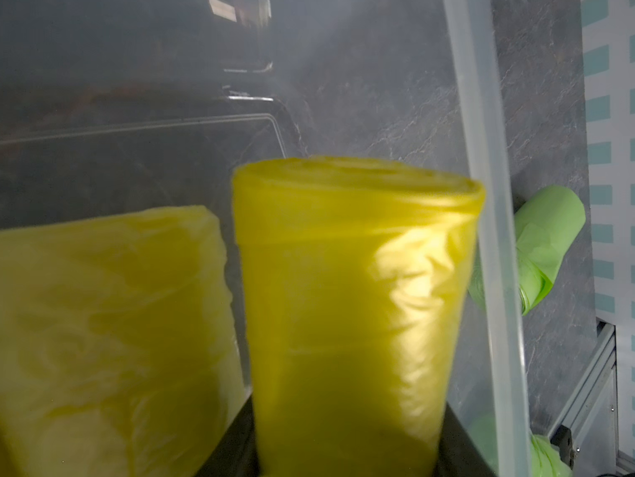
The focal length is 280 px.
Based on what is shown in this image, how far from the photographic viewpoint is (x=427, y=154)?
193 millimetres

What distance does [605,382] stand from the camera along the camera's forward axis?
16.87 inches

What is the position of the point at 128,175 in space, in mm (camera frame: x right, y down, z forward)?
(-74, -23, 117)

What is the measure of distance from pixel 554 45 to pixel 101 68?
0.386m

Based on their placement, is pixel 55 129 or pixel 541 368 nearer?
pixel 55 129

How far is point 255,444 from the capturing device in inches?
2.60

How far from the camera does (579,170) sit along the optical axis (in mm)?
325

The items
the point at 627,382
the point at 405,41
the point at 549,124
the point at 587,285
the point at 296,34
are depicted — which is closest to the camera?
the point at 296,34

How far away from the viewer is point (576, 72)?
30.0cm

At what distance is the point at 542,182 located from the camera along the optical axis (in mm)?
280

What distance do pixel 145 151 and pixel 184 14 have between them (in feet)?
0.184

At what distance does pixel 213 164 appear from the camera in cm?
13.1

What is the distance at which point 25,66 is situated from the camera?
0.102 metres

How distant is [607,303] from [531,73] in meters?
0.419

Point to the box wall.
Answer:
(484, 206)

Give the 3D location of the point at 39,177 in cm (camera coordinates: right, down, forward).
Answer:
(-9.6, -2.0, 10.6)

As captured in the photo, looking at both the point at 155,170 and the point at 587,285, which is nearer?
the point at 155,170

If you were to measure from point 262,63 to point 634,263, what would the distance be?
0.578 m
